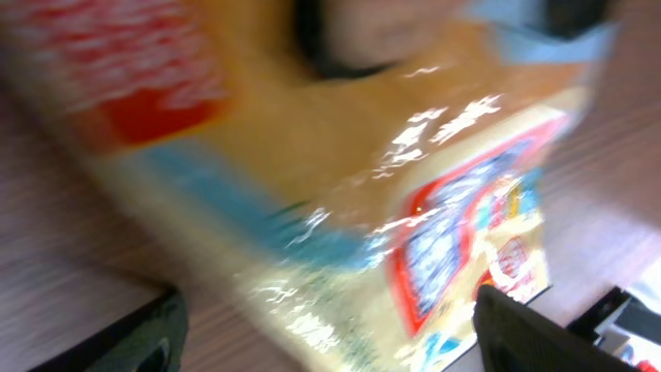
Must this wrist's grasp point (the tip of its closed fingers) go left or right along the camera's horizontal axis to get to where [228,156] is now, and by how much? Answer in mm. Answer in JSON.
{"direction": "left", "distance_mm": 25}

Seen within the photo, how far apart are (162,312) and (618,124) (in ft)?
0.856

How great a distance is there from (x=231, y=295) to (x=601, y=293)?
0.532m

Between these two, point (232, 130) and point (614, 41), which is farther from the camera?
point (614, 41)

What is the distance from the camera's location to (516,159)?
0.524 ft

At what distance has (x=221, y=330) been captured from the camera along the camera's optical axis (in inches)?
4.39

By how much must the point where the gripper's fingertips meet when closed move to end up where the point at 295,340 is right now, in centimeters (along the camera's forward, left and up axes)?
(4.0, 1.3, -2.8)

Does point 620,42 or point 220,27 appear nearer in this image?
point 220,27

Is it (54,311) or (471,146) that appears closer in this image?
(54,311)

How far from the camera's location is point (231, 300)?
4.21 inches

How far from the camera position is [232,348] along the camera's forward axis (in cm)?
11.8

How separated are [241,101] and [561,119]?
0.160m

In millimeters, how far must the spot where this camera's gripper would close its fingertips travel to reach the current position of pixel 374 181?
44

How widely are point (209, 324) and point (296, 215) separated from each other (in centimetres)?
4.6

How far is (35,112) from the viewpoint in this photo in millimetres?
61

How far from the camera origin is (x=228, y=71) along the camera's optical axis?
7.5 cm

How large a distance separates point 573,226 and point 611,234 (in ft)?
0.380

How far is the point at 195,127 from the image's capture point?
0.077 meters

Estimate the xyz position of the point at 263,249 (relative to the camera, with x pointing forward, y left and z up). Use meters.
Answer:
(0.104, 0.021, -0.019)

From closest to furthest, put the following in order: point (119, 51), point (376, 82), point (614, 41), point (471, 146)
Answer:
point (119, 51), point (376, 82), point (471, 146), point (614, 41)

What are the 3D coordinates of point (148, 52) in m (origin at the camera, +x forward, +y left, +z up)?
(0.065, 0.036, 0.026)

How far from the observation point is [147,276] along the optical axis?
88 millimetres

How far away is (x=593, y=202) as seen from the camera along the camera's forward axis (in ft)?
0.820

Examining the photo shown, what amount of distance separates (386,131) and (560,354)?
0.235 ft

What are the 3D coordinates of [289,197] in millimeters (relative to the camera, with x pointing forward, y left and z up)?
(100, 12, -3)

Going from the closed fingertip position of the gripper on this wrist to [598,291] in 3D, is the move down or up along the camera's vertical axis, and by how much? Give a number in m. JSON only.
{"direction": "down", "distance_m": 0.102}

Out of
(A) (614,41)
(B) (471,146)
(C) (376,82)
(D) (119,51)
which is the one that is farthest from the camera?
(A) (614,41)
